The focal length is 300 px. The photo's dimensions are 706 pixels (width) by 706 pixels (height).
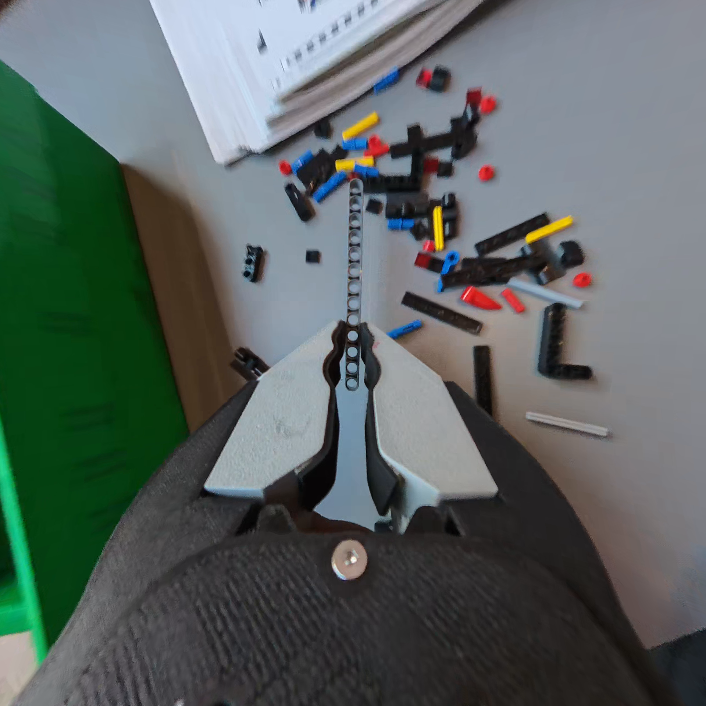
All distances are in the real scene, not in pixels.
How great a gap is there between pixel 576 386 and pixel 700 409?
0.192 ft

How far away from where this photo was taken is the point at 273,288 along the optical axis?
0.638ft

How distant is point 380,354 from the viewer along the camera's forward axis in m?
0.11

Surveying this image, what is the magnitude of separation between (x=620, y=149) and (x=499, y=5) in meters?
0.11

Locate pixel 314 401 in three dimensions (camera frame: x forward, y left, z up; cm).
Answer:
(8.7, 1.1, -1.4)

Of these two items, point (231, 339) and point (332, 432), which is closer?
point (332, 432)

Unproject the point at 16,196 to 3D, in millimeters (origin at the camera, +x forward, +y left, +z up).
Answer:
(134, 152, 70)

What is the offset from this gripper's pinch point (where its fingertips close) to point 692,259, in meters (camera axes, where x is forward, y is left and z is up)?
(0.002, -0.177, 0.033)

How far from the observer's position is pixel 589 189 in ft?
0.53

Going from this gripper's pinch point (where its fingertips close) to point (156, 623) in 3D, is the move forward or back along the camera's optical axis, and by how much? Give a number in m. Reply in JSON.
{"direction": "back", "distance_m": 0.109}

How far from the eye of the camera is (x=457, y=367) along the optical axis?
175mm

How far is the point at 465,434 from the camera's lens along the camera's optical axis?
77 millimetres

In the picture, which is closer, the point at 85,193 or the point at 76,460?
the point at 76,460

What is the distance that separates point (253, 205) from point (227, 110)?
2.48 inches

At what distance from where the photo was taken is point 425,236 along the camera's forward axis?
6.90 inches

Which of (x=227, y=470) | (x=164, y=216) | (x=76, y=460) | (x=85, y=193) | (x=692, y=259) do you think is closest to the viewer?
(x=227, y=470)

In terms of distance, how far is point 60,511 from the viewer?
0.12 meters

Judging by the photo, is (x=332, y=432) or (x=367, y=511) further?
(x=367, y=511)

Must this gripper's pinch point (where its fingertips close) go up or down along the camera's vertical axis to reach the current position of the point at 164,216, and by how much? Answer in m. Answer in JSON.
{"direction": "up", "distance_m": 0.081}

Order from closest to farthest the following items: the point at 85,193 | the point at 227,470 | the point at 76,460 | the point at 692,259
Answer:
the point at 227,470 → the point at 76,460 → the point at 692,259 → the point at 85,193

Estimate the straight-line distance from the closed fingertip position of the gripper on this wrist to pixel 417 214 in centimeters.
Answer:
8.0

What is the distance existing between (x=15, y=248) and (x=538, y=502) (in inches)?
8.21

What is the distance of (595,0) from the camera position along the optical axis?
16.1 centimetres

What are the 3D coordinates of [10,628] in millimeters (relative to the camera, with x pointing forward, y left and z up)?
(165, 190, -153)

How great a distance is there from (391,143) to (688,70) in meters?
0.15

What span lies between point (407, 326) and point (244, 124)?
16.5 cm

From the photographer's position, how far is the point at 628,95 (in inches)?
6.24
